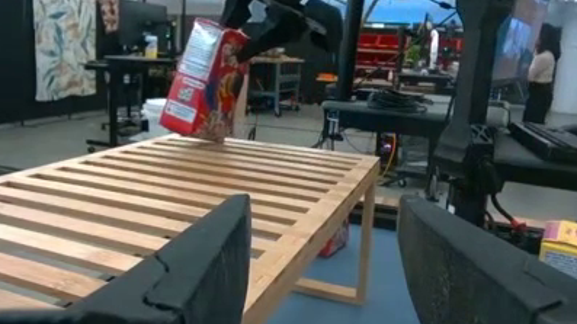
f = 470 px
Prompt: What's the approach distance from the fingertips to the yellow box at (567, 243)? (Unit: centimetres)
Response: 25

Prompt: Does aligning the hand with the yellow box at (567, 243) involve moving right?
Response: yes

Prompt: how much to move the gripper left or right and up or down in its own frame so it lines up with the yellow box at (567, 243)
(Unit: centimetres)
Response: right by 24, then down by 18

